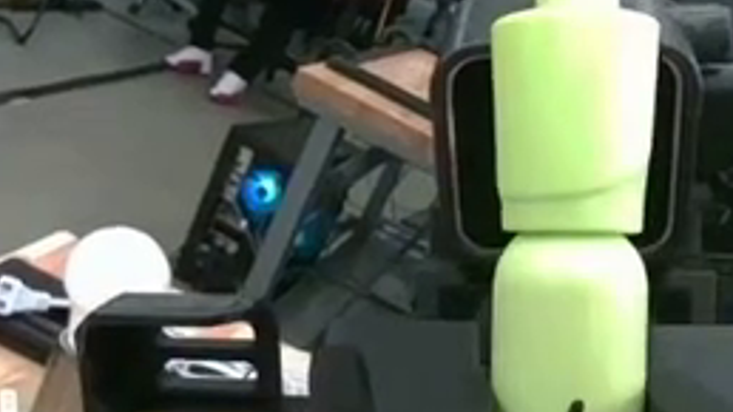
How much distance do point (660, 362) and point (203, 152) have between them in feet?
12.622

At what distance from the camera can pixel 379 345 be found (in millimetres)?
156

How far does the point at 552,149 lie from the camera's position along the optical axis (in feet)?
0.305

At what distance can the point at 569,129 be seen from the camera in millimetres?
92

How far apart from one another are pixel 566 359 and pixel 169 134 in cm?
392.6

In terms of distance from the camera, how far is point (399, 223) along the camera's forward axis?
10.682 ft

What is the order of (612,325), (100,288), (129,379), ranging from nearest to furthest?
(612,325), (129,379), (100,288)

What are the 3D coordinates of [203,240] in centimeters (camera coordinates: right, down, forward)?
(-45.5, 10.1, 271.9)

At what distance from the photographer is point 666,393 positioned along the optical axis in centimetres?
9.2

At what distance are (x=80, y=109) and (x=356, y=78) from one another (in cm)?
202.7

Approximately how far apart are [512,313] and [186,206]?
331.3 centimetres

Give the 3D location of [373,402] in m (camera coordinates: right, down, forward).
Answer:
(0.002, 0.032, 0.147)

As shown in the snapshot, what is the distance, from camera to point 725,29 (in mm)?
173

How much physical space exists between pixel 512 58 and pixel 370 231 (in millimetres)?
3009

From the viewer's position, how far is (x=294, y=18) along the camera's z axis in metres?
4.593

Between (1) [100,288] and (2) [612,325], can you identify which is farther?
(1) [100,288]

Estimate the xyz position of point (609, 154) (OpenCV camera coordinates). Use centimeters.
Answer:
(2.5, -0.5, 9.2)

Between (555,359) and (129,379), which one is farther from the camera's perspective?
(129,379)

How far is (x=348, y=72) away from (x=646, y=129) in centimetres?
199.7

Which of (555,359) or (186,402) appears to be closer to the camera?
(555,359)

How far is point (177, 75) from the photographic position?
4771 mm

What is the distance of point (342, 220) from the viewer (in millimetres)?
3022

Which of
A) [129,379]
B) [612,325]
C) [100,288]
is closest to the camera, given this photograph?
[612,325]
